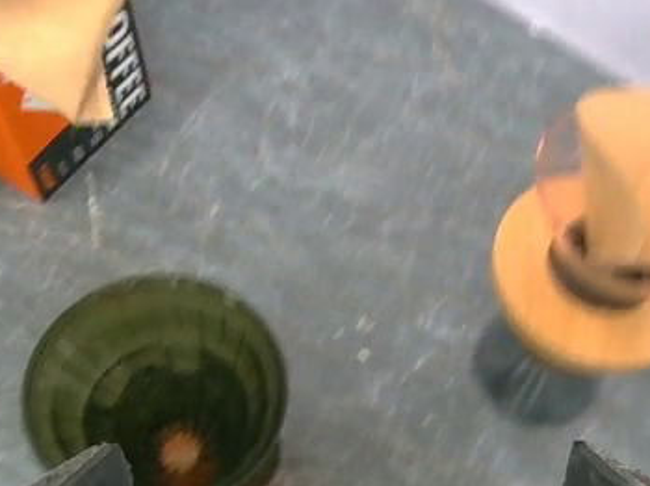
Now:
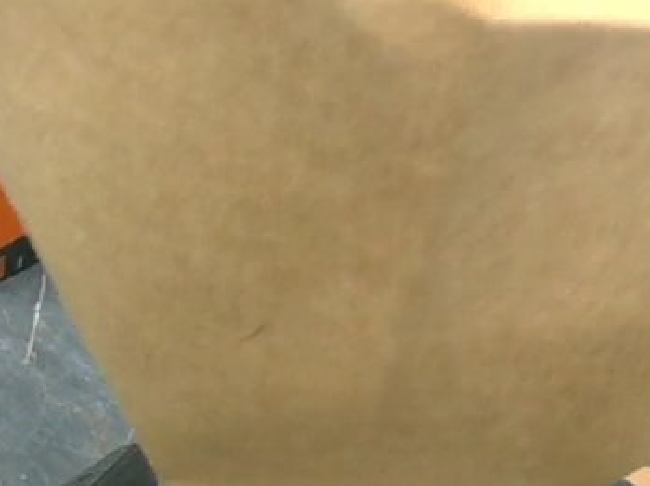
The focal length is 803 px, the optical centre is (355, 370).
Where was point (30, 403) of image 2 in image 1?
[110, 277]
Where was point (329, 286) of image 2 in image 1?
out of view
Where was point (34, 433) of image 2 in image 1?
hidden
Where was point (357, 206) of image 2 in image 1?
out of view
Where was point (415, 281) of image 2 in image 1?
out of view
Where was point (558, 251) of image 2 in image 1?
out of view
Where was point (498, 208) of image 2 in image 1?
out of view
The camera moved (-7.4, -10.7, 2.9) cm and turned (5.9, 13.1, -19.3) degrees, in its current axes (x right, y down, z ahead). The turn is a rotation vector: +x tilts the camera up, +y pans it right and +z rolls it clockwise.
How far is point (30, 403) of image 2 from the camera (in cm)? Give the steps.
Match in image 1: (110, 277)
Lens distortion: small
Without the rotation = (110, 277) rotated by (-5.9, -13.1, 19.3) degrees = (-65, 239)
Shift in y = 239 - 403 = -164 px
Pixels from centre = 239 - 370 = -131 px
Depth = (focal length * move down - pixels from centre * move ahead) / shift = (803 * (-10.7) - (-131) * 2.9) / (-164) = (-8592.1 - (-379.9)) / (-164) = -8212.2 / (-164) = 50.1 cm
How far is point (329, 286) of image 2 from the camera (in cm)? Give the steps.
Match in image 1: out of view, so can't triangulate
Depth ≈ 8.2 cm
